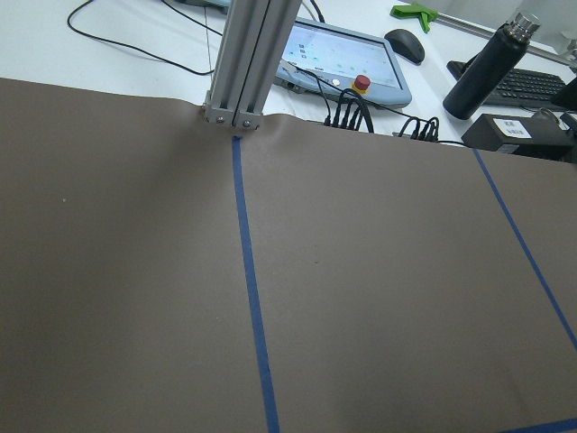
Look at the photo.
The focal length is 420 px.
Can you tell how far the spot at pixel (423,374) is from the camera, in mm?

The range from the camera to the spot at pixel (423,374) is 411 mm.

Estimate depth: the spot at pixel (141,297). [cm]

The distance between the lens and the spot at pixel (141,297) is 36.3 cm.

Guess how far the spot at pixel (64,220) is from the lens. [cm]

The depth of the spot at pixel (64,220) is 37.9 cm.

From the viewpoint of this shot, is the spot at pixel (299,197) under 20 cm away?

Nope

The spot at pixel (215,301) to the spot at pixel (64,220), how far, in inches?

Measured point to point, the spot at pixel (215,301) and the spot at pixel (64,220) are 6.1 in apart.

